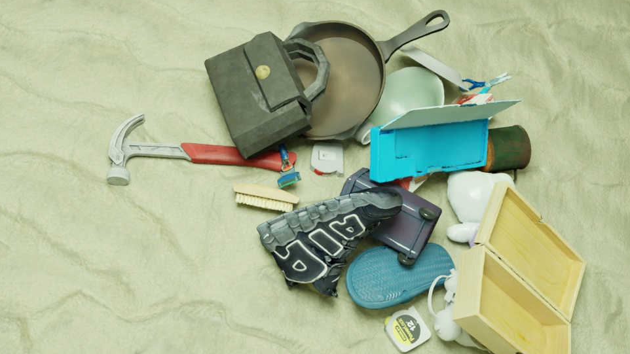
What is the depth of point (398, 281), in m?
0.973
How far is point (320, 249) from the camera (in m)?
0.888
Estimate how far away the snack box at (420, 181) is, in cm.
111.0
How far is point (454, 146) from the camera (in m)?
0.963
